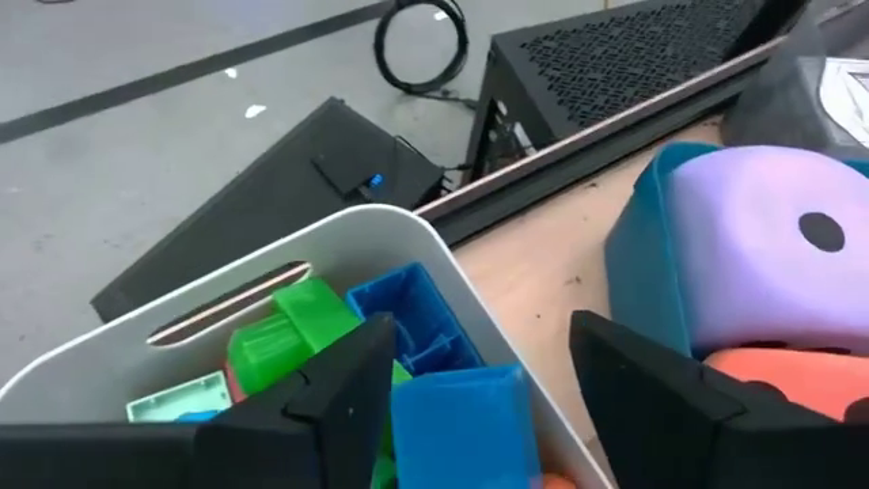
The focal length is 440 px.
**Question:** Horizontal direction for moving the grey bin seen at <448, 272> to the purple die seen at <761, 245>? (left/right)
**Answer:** right

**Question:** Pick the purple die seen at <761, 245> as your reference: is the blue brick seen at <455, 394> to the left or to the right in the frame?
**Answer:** left

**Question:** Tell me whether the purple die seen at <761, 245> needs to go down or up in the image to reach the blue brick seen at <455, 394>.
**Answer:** down

